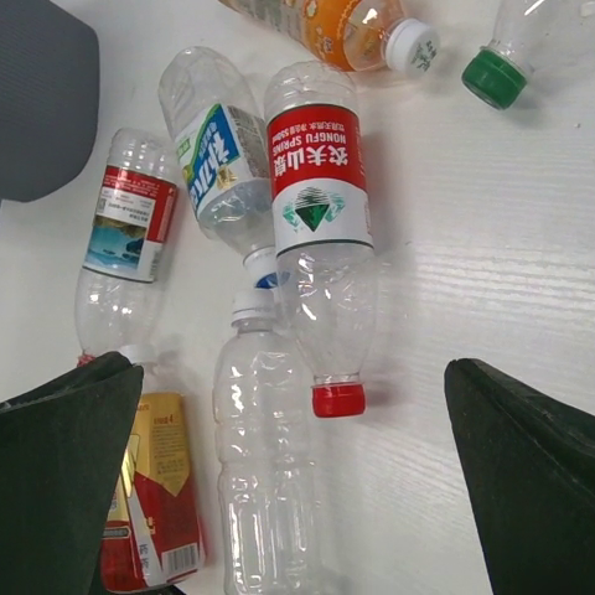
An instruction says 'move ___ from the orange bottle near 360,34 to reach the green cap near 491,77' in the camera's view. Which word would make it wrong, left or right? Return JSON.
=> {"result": "left"}
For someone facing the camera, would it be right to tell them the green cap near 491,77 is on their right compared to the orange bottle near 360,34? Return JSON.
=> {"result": "no"}
